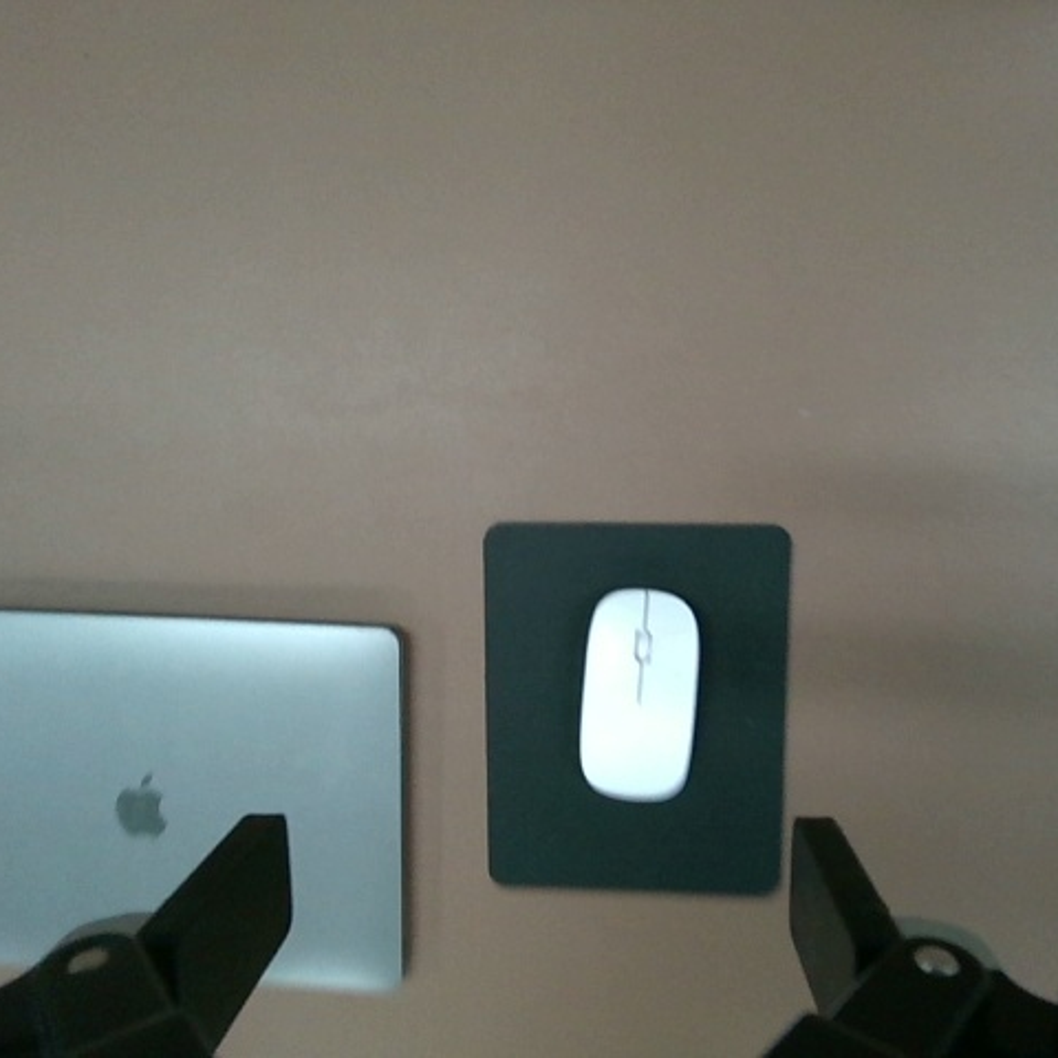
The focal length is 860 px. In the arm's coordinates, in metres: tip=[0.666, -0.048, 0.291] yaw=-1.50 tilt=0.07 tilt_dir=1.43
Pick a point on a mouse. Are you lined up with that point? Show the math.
Mouse: pixel (642, 640)
Spot straight below the gripper: (609, 619)
Error right in the image ≈ 0.017 m
Error up in the image ≈ -0.010 m
Image right, in the arm's axes = (cos(yaw), sin(yaw)) = (cos(-1.50), sin(-1.50)) = (0.071, -0.997)
Image up, in the arm's axes = (-sin(yaw), cos(yaw)) = (0.997, 0.071)
Move = error right × image right + error up × image up = 0.017 × (0.071, -0.997) + (-0.010) × (0.997, 0.071) = (-0.009, -0.018) m
Target = tip + move = (0.666, -0.048) + (-0.009, -0.018) = (0.657, -0.066) m
Length of the move = √((-0.009)² + (-0.018)²) = 0.02012 m
Lined up (within 0.02 m)? 0.02012 ≥ 0.02, so no
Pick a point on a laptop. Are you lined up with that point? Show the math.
Laptop: pixel (73, 754)
Spot straight below the gripper: (609, 619)
Error right in the image ≈ -0.305 m
Error up in the image ≈ -0.078 m
Image right, in the arm's axes = (cos(yaw), sin(yaw)) = (cos(-1.50), sin(-1.50)) = (0.071, -0.997)
Image up, in the arm's axes = (-sin(yaw), cos(yaw)) = (0.997, 0.071)
Move = error right × image right + error up × image up = -0.305 × (0.071, -0.997) + (-0.078) × (0.997, 0.071) = (-0.099, 0.299) m
Target = tip + move = (0.666, -0.048) + (-0.099, 0.299) = (0.567, 0.251) m
Length of the move = √((-0.099)² + 0.299²) = 0.315 m
Lined up (within 0.02 m)? 0.315 ≥ 0.02, so no
